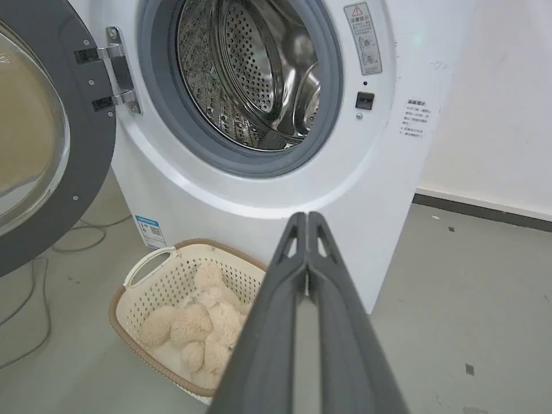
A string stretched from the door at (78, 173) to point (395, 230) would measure 53.7 cm.
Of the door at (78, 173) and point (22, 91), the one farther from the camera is the door at (78, 173).
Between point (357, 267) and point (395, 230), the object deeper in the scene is point (357, 267).
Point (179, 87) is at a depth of 54.2 cm.
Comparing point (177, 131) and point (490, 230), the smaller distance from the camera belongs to point (177, 131).
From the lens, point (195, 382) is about 49.0 cm away.
